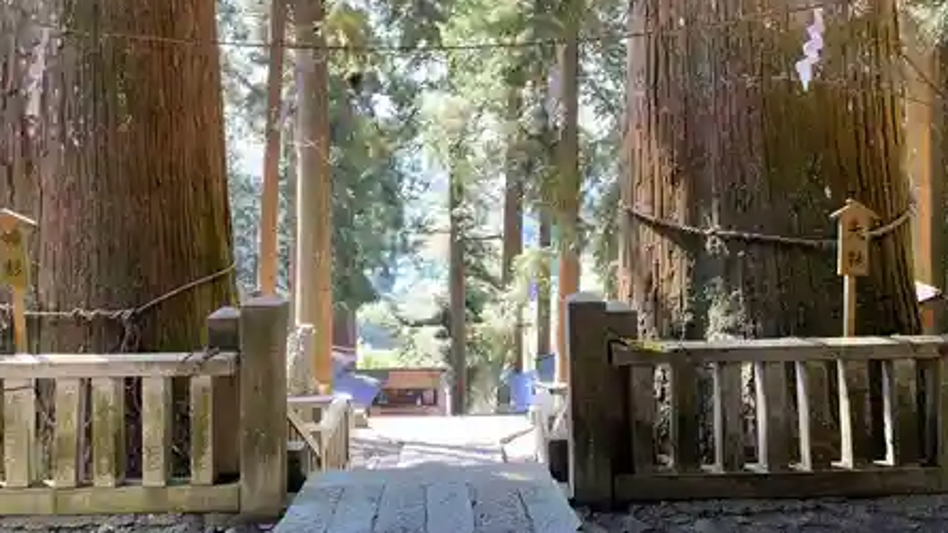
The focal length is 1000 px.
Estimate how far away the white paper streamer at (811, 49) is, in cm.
459.8
